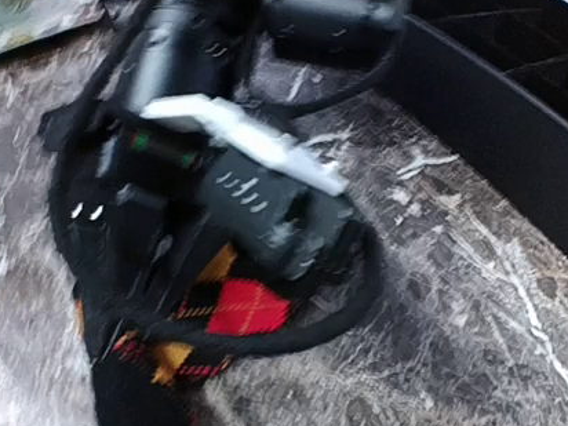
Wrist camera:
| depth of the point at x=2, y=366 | 204 millimetres |
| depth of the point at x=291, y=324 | 233 millimetres |
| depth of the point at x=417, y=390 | 209 millimetres |
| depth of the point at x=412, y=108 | 350 millimetres |
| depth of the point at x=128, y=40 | 163 millimetres |
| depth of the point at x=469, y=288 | 250 millimetres |
